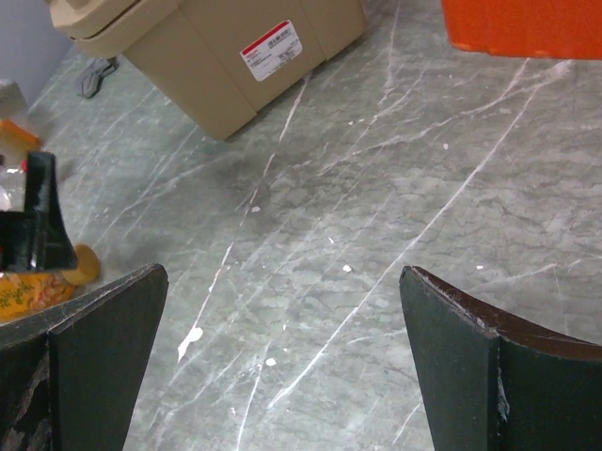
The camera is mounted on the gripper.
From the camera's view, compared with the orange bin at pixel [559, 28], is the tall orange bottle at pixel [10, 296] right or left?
left

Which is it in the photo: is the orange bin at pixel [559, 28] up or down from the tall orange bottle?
up

